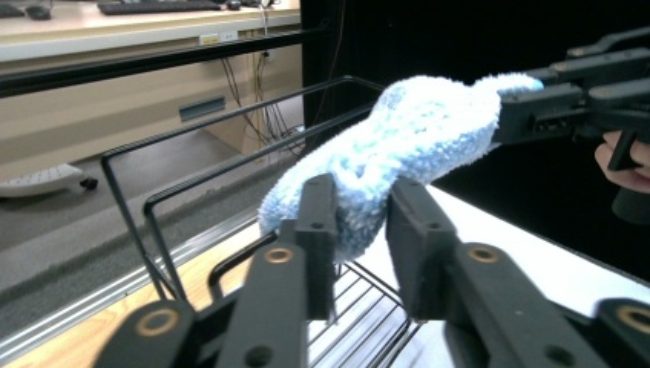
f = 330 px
farther item, point 433,62 vs point 120,36	Point 433,62
point 563,129 distance from lens	0.16 m
dist point 563,129 to point 120,36	1.28 m
3D dist point 227,124 to point 495,101	1.82 m
nearer of point 495,101 and point 112,233	Point 495,101
point 330,89 camera depth	1.45 m
